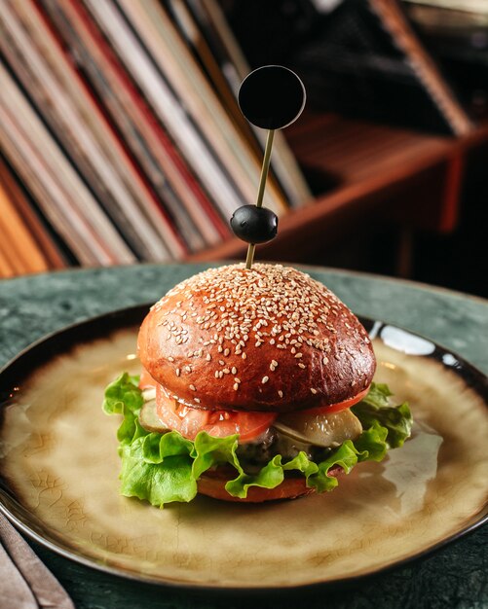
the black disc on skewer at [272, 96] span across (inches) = 1
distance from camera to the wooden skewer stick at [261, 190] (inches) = 22
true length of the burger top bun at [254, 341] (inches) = 4
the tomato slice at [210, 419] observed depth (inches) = 21
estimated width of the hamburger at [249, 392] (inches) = 5
